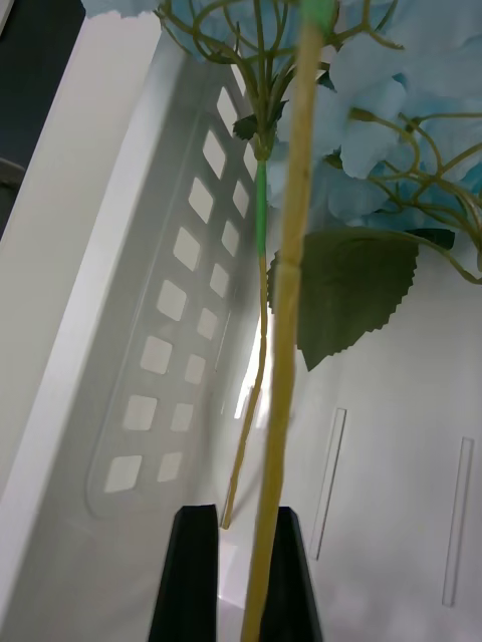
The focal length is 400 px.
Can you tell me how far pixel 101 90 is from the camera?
1.064 feet

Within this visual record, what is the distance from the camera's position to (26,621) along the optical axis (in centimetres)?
12.2

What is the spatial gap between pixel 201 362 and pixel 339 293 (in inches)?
3.26

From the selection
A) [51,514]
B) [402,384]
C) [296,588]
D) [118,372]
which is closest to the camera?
[296,588]

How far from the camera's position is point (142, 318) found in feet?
0.51

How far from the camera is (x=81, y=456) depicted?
13.7 centimetres

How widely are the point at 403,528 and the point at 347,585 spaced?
38mm

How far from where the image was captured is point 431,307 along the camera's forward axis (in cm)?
20.7

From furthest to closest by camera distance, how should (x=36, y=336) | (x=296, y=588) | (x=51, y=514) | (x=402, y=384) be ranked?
1. (x=36, y=336)
2. (x=402, y=384)
3. (x=51, y=514)
4. (x=296, y=588)

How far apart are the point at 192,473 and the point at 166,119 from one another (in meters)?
0.17

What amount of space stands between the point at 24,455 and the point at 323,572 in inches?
5.83

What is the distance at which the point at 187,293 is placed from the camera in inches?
7.32

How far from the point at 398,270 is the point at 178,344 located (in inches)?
4.82

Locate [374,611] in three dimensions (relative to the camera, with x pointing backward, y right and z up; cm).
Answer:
(-17.9, 6.2, -13.4)

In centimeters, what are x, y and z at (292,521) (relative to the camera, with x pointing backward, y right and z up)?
(-9.8, 1.4, -5.0)

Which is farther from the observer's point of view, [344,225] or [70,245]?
[70,245]

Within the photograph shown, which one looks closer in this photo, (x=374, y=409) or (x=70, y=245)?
(x=374, y=409)

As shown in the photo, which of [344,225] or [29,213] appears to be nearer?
[344,225]

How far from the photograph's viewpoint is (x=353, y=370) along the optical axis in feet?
0.69

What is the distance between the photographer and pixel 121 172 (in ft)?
0.49

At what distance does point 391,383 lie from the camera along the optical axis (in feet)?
0.67

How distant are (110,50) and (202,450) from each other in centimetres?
33.9

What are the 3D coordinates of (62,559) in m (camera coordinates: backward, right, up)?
(-0.133, -0.060, -0.082)
